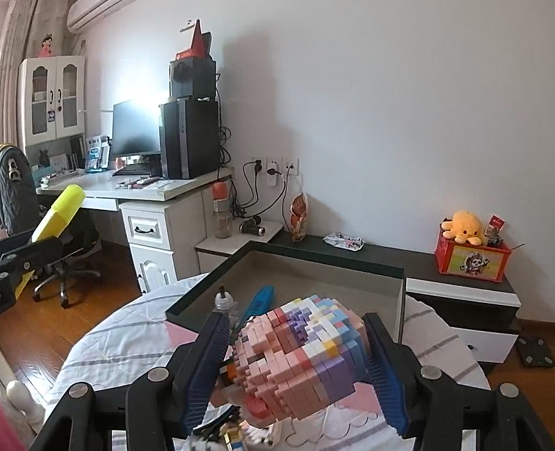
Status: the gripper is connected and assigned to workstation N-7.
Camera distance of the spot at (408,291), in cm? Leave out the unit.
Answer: 97.9
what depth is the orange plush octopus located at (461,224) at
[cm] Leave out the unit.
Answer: 101.0
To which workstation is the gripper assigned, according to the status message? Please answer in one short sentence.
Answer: The gripper is assigned to workstation N-7.
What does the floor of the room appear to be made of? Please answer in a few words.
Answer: Brown wood or wood-look planks.
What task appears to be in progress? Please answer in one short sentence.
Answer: A gripper appears to be moving a multicoloured object into or out of an open box.
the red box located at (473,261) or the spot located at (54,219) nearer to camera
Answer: spot located at (54,219)
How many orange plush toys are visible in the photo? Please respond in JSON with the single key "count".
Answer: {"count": 1}
